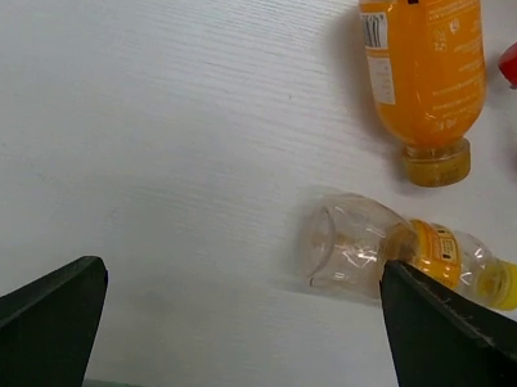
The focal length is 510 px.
Input: To reach the yellow cap seen at (516, 286), does the orange bottle need to go left or right, judging by the image?
Output: Right.
Input: When the orange bottle is moved to the yellow cap seen at (516, 286), is the motion up or down in the image?
Output: Down.
